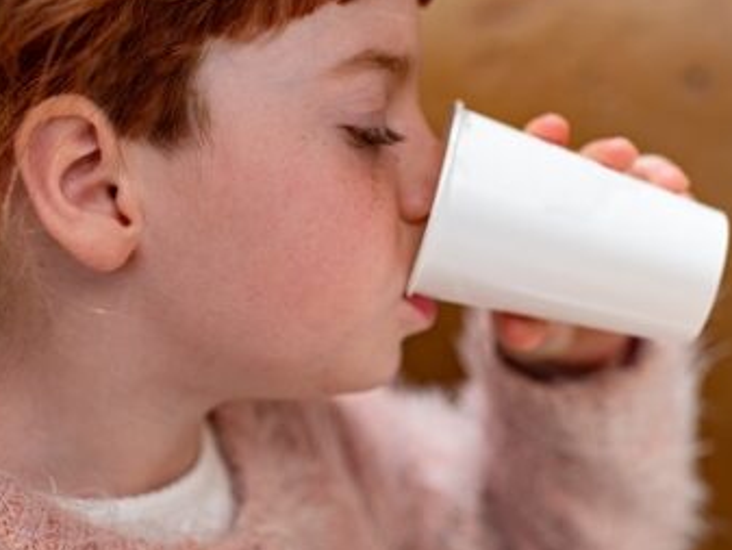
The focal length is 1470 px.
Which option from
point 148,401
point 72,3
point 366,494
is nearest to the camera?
point 72,3

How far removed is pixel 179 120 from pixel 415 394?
453 millimetres

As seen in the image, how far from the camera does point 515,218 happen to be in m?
0.74

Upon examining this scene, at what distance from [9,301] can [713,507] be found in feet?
2.00

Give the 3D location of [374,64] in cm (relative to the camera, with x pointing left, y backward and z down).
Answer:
(0, -77, -11)

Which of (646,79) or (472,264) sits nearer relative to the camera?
(472,264)

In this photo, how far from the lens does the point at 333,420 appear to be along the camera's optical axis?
40.4 inches

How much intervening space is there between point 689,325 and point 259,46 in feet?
0.90

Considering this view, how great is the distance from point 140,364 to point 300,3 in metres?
0.22

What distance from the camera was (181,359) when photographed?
0.81 metres

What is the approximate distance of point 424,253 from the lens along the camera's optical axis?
2.44 ft

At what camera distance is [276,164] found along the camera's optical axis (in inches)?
29.5

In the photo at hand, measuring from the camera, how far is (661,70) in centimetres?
112

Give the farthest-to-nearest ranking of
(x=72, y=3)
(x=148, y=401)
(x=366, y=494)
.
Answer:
1. (x=366, y=494)
2. (x=148, y=401)
3. (x=72, y=3)

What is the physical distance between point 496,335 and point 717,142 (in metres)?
0.24

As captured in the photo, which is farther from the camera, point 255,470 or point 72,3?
point 255,470

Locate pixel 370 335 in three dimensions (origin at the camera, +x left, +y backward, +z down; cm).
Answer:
(0, -80, 3)

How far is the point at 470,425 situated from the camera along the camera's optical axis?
1.10 metres

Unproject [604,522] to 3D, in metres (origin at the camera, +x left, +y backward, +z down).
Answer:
(-0.17, -1.05, 0.18)

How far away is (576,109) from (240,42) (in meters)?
0.45

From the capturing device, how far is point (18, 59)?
72cm

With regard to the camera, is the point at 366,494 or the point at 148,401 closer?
the point at 148,401

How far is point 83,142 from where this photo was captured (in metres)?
0.74
